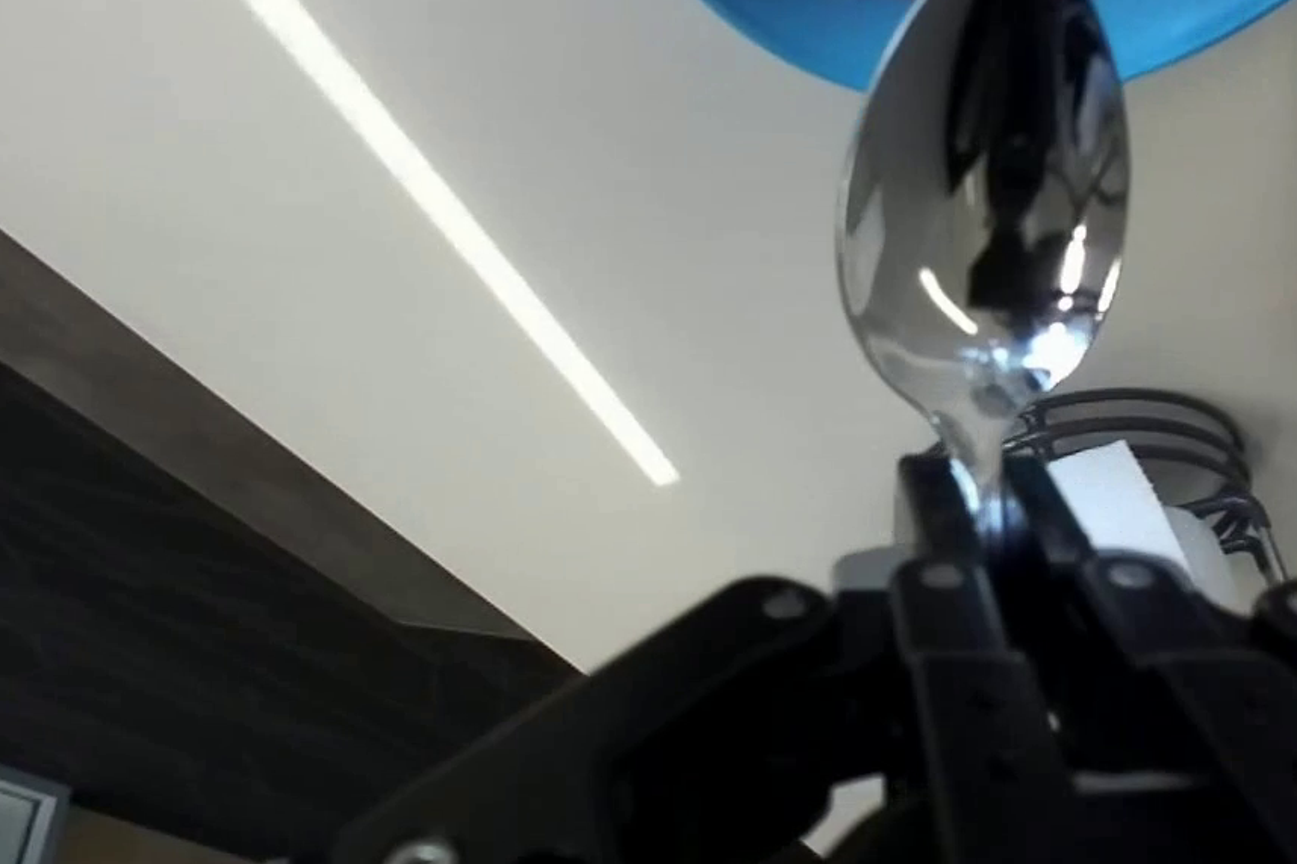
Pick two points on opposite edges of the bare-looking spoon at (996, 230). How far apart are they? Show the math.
Physical span ≈ 3.8 cm
Edge pixels: (841, 216), (1121, 242)
Span in the image = √((1121 − 841)² + (242 − 216)²) = 281 px
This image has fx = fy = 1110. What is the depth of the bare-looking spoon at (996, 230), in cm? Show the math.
Distance = focal length × physical span ÷ span in the image = 1110 × 3.8 ÷ 281 = 15.0 cm
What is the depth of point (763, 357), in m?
0.44
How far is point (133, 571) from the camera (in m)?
2.45
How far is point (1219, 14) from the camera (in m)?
0.25
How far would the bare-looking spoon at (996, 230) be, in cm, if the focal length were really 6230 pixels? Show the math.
Distance = focal length × physical span ÷ span in the image = 6230 × 3.8 ÷ 281 = 84.2 cm
